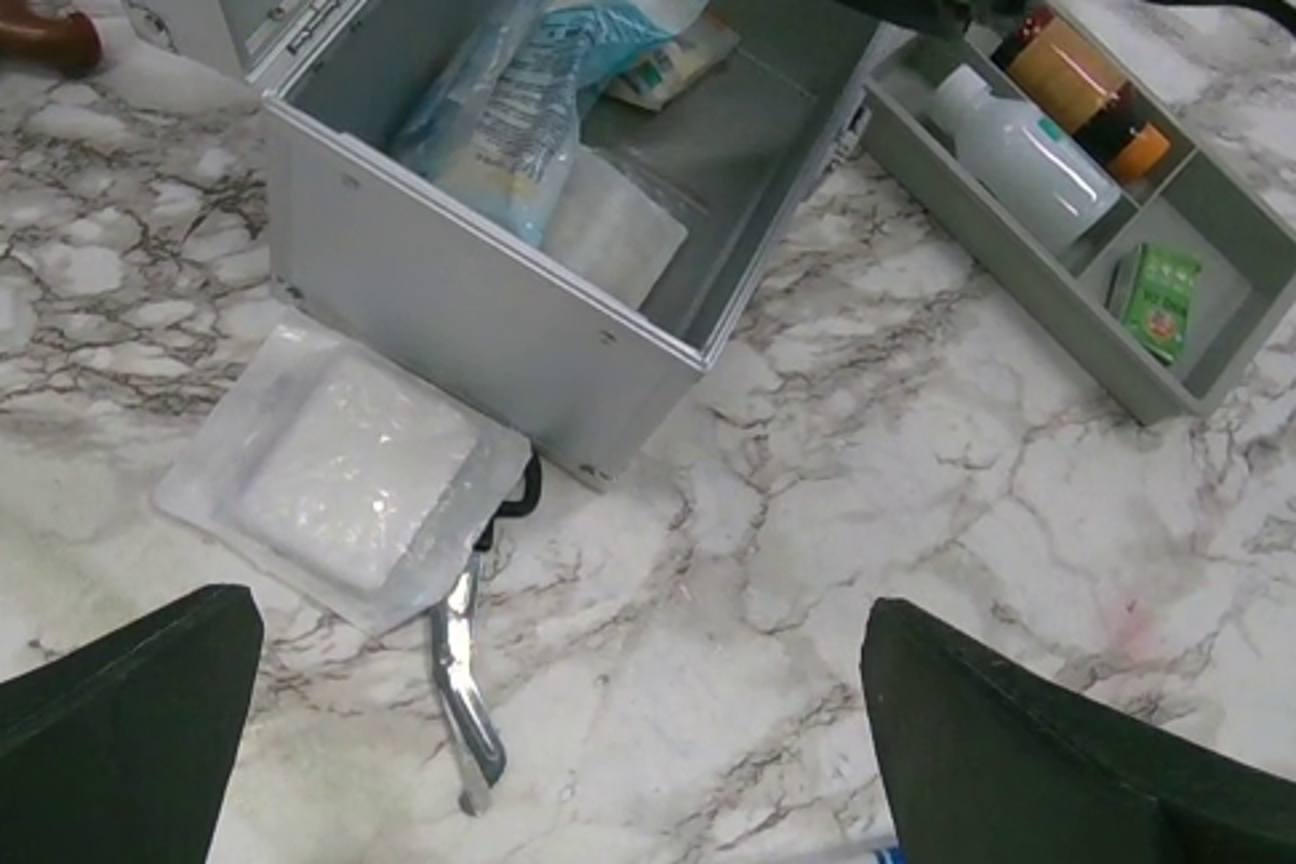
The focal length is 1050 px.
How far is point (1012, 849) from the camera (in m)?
0.09
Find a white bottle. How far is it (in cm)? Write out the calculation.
Position in the image: (1057, 193)
Edge pixels: (946, 80), (1093, 227)
Apparent size = sqrt((1093 - 946)^2 + (227 - 80)^2) = 208 px
Real size: about 10.0 cm
Depth = focal length * real size / apparent size = 1050 * 10.0 / 208 = 50.5 cm
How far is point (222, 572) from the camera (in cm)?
38.0
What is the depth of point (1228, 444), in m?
0.53
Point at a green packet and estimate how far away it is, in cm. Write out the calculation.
Position in the image: (1153, 294)
Edge pixels: (1110, 293), (1191, 311)
Apparent size = sqrt((1191 - 1110)^2 + (311 - 293)^2) = 83 px
Real size: about 3.9 cm
Depth = focal length * real size / apparent size = 1050 * 3.9 / 83 = 49.3 cm
